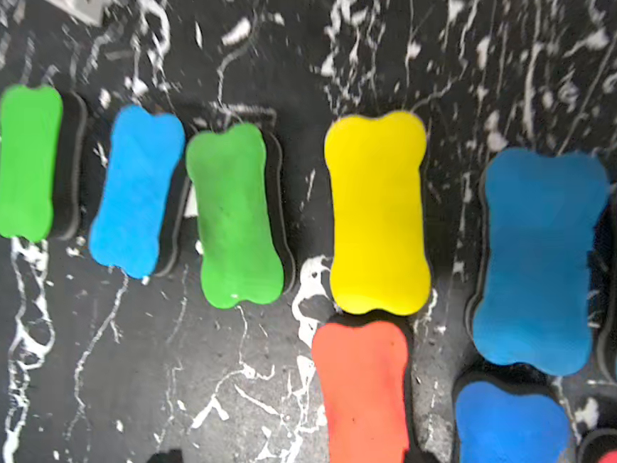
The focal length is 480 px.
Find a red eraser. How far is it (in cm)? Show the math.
Pixel: (359, 355)
Opposite edges: (327, 423), (406, 422)
Apparent size = sqrt((406 - 327)^2 + (423 - 422)^2) = 79 px
Actual size ≈ 3.0 cm
Depth = focal length * actual size / apparent size = 480 * 3.0 / 79 = 18.2 cm
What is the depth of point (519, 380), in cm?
18.6
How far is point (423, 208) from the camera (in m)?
0.184
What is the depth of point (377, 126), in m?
0.186
